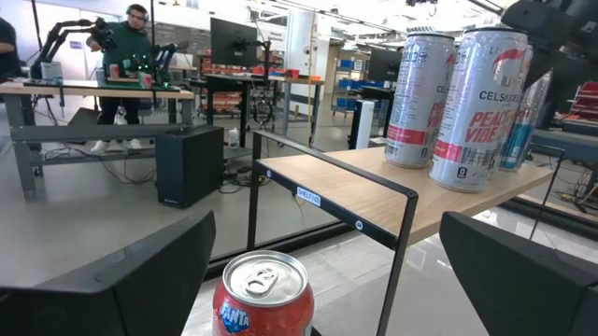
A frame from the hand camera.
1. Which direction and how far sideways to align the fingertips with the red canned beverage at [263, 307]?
left by 3.2 cm
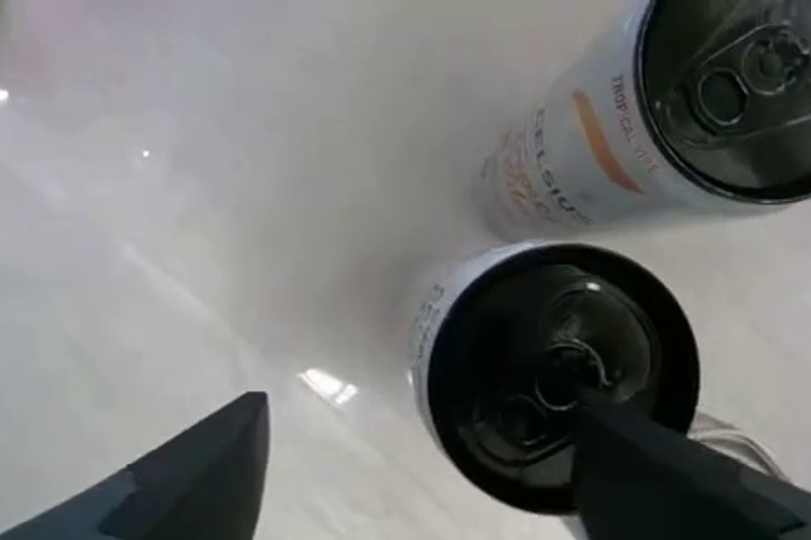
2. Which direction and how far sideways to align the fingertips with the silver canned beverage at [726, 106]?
right by 5.9 cm
